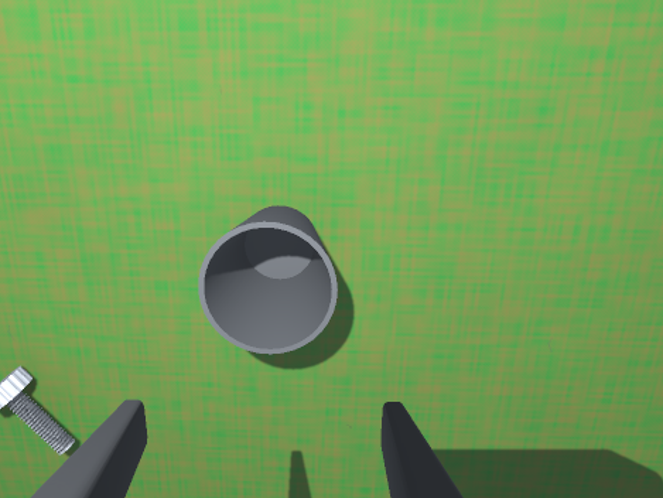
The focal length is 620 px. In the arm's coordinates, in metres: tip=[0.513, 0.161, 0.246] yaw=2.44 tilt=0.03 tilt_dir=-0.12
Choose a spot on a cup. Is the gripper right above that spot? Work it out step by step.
Cup: at (269, 282)
Going straight down, the gripper lands at: (303, 193)
Gap right in the picture ~ -0.022 m
Gap up in the picture ~ -0.058 m
Picture right, in the arm's axes = (cos(yaw), sin(yaw)) = (cos(2.44), sin(2.44)) = (-0.764, 0.645)
Picture up, in the arm's axes = (-sin(yaw), cos(yaw)) = (-0.645, -0.764)
Move = gap right * picture right + gap up * picture up = -0.022 * (-0.764, 0.645) + (-0.058) * (-0.645, -0.764) = (0.054, 0.030) m
Goal = tip + move = (0.513, 0.161) + (0.054, 0.030) = (0.567, 0.191) m
Distance to move = sqrt(0.054**2 + 0.030**2) = 0.062 m
Lined up (within 0.02 m)? 0.062 >= 0.02, so no
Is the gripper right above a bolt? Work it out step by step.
Bolt: at (26, 409)
Going straight down, the gripper lands at: (303, 193)
Gap right in the picture ~ -0.200 m
Gap up in the picture ~ -0.154 m
Picture right, in the arm's axes = (cos(yaw), sin(yaw)) = (cos(2.44), sin(2.44)) = (-0.764, 0.645)
Picture up, in the arm's axes = (-sin(yaw), cos(yaw)) = (-0.645, -0.764)
Move = gap right * picture right + gap up * picture up = -0.200 * (-0.764, 0.645) + (-0.154) * (-0.645, -0.764) = (0.252, -0.011) m
Goal = tip + move = (0.513, 0.161) + (0.252, -0.011) = (0.765, 0.150) m
Distance to move = sqrt(0.252**2 + (-0.011)**2) = 0.252 m
Lined up (within 0.02 m)? 0.252 >= 0.02, so no
